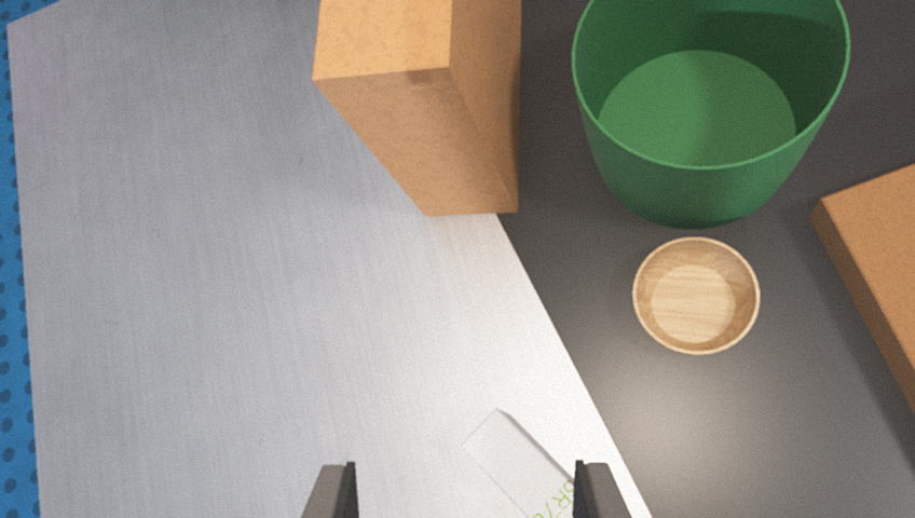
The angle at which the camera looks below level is 68 degrees.
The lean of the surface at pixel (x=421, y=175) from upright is 0 degrees.
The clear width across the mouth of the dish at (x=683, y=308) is 5 cm.
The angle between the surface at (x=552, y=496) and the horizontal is 0 degrees.
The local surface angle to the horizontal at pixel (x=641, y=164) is 90 degrees.
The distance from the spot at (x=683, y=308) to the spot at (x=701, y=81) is 11 cm.
